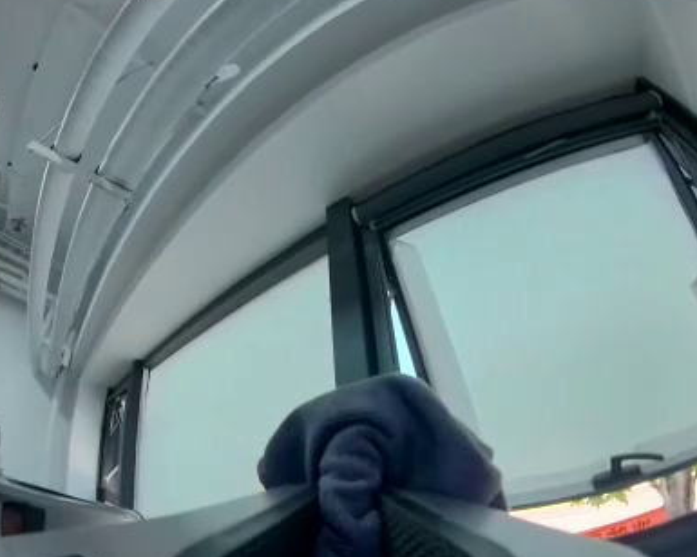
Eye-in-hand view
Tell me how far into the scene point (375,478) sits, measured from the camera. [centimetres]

8.1 centimetres, roughly.

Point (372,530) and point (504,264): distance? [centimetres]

Roughly 70.1 centimetres in a straight line.

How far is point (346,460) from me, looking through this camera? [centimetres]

Roughly 8.3 centimetres from the viewpoint.

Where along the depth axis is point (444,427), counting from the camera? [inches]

It's 3.6 inches away.

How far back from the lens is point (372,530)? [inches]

About 2.8 inches from the camera.

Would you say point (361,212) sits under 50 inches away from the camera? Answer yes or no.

Yes.

